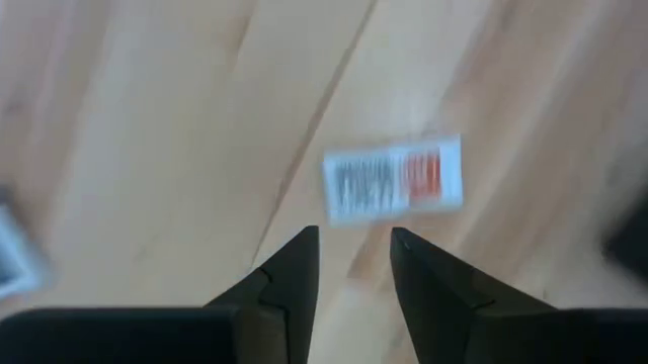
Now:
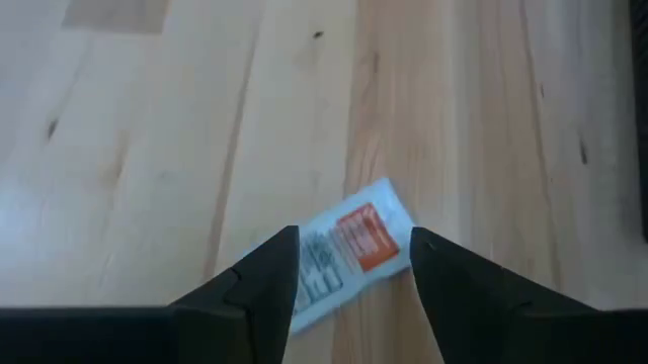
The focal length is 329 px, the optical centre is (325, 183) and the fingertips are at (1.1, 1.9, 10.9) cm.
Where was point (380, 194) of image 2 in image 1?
[448, 148]
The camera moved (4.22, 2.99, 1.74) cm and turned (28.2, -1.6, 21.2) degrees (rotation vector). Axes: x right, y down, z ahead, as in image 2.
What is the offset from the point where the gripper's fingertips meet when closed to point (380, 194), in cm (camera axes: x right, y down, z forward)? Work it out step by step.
Match in image 1: (448, 148)
Lens distortion: small
Corrected for the turn = (448, 148) rotated by (-28.2, 1.6, -21.2) degrees = (472, 265)
Parallax in x = 472 − 380 = 92 px
Pixels from centre = 472 − 325 = 147 px
Depth = (focal length × move right − pixels from centre × move ahead) / parallax = (329 × 4.22 − 147 × 1.74) / 92 = (1388.38 − 255.78) / 92 = 1132.6 / 92 = 12.3 cm
Right of the camera = (x − centre x) × depth / focal length = (380 − 325) × 12.3 / 329 = 2.1 cm
Down from the camera = (y − centre y) × depth / focal length = (194 − 183) × 12.3 / 329 = 0.4 cm
From the fingertips = (right, down, depth) − fingertips = (2.1, 0.4, 12.3) − (1.1, 1.9, 10.9) = (1.0, -1.5, 1.4) cm
Between the fingers? no
